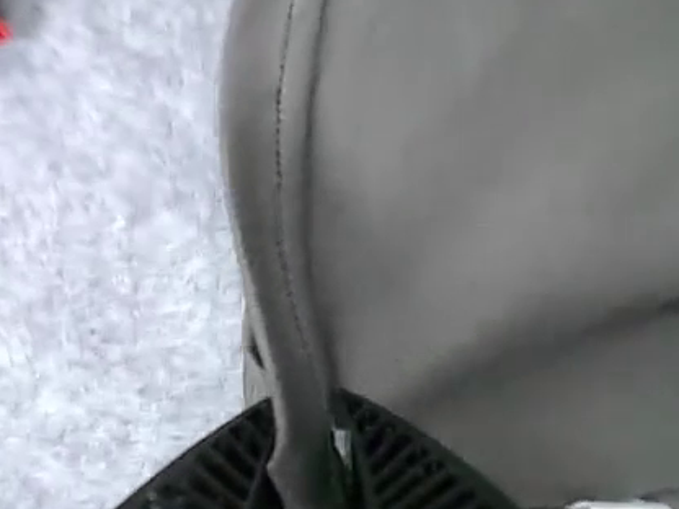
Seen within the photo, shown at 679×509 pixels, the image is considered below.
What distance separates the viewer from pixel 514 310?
172 millimetres

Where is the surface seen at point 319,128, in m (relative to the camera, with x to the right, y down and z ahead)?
(-0.004, -0.028, 0.165)

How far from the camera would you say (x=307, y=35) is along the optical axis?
159mm

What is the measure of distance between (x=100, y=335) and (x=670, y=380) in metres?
0.14

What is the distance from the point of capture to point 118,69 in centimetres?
17.3

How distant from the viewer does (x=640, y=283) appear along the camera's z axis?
0.17 meters

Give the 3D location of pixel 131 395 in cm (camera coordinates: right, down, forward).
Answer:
(-5.3, 3.6, 18.8)

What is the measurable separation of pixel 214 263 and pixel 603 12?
0.10 metres

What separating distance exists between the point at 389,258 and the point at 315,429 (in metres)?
0.06

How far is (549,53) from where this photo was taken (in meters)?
0.16

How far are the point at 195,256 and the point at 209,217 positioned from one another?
0.01 metres

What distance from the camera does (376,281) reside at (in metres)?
0.17

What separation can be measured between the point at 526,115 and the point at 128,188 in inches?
3.67

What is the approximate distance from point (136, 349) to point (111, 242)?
0.090 ft

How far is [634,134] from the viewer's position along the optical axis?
6.41 inches

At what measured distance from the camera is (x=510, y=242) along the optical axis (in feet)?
0.55

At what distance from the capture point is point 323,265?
17.3 centimetres

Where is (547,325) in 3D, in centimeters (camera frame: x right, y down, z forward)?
(4.9, 1.7, 17.3)
